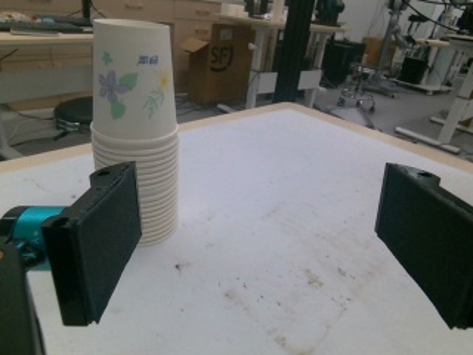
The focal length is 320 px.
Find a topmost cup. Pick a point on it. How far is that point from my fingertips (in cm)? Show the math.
Where the fingertips would meet: at (260, 194), depth ≈ 11.2 cm
Topmost cup: at (133, 80), depth ≈ 22.3 cm
Forward = object depth - fingertip depth = 22.3 - 11.2 = 11.1 cm
Right of the fingertips ≈ -7.8 cm
Down from the fingertips ≈ -7.3 cm
Distance = √(forward² + right² + down²) = √(11.1² + (-7.8)² + (-7.3)²) = 15.4 cm
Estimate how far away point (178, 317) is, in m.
0.229
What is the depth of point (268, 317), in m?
0.237
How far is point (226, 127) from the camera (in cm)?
57.9
